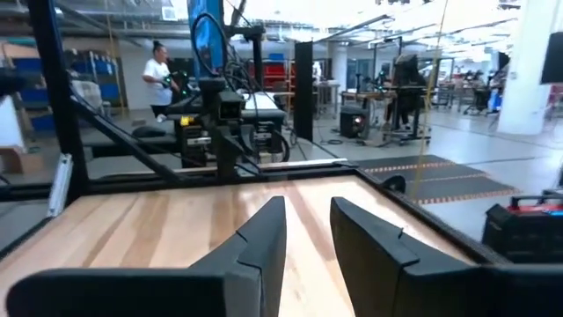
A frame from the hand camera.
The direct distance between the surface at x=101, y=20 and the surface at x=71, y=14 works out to 0.41 metres.
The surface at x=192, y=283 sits 0.04 metres from the camera.
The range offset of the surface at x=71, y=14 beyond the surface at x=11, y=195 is 4.05 metres.
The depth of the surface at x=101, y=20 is 4.90 metres.
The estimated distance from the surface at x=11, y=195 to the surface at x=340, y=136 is 4.97 metres.
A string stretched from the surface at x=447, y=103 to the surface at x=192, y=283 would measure 6.95 metres.
